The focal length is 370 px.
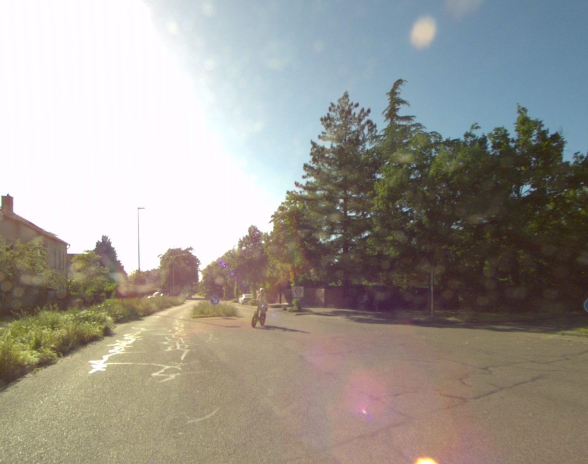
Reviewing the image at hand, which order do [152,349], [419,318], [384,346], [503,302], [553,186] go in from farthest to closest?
[553,186]
[503,302]
[419,318]
[384,346]
[152,349]

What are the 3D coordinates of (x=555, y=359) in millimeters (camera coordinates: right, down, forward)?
(6510, 3233, 9549)

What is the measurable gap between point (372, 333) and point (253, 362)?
7.83 meters

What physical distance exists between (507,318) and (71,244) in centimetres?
3801

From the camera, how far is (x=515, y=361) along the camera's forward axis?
29.5ft

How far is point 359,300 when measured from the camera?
106ft

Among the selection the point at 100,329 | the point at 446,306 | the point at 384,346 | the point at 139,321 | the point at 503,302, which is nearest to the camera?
the point at 384,346

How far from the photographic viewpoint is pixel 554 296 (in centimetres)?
3034

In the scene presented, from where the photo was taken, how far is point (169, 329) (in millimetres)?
15396

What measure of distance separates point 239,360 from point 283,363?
1.13 m

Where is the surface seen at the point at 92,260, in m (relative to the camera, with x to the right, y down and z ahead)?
(-21.06, 2.86, 36.30)

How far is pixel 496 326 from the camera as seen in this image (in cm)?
1972

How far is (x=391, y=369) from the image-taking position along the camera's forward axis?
768cm

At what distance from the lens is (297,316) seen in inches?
1005

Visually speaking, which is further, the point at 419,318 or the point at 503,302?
the point at 503,302

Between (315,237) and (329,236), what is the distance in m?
5.58

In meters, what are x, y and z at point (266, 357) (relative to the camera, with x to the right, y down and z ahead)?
(-0.70, 3.13, 8.82)

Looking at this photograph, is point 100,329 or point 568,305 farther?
point 568,305

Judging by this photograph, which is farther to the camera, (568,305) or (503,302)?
(568,305)

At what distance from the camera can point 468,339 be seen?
13108 millimetres

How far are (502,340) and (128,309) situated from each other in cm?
1833

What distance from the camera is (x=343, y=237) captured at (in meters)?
34.6

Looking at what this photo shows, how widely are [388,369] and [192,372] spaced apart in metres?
4.13
